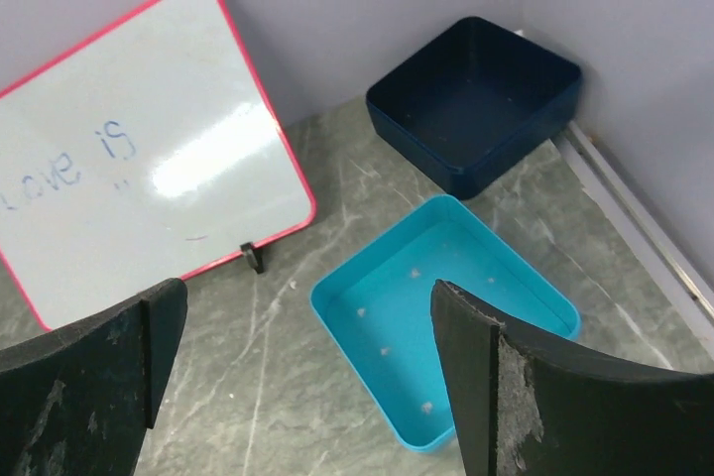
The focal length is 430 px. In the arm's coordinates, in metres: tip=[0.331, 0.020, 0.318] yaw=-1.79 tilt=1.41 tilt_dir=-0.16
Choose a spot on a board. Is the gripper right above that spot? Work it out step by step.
Board: pixel (122, 164)
Where the gripper would land: (423, 415)
Offset right in the picture ~ -0.310 m
Offset up in the picture ~ 0.275 m
Picture right, in the arm's axes = (cos(yaw), sin(yaw)) = (cos(-1.79), sin(-1.79)) = (-0.217, -0.976)
Picture up, in the arm's axes = (-sin(yaw), cos(yaw)) = (0.976, -0.217)
Move = offset right * picture right + offset up * picture up = -0.310 * (-0.217, -0.976) + 0.275 * (0.976, -0.217) = (0.336, 0.243) m
Goal = tip + move = (0.331, 0.020) + (0.336, 0.243) = (0.667, 0.263) m
Distance to move = sqrt(0.336**2 + 0.243**2) = 0.415 m
Lined up (within 0.02 m)? 0.415 >= 0.02, so no
